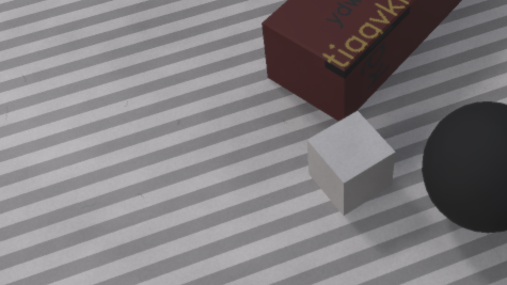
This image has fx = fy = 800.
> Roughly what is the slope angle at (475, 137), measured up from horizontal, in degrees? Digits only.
22
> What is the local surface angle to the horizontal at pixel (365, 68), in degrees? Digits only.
90
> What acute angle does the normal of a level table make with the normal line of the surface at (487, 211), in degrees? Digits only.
75
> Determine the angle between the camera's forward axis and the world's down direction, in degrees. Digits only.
36
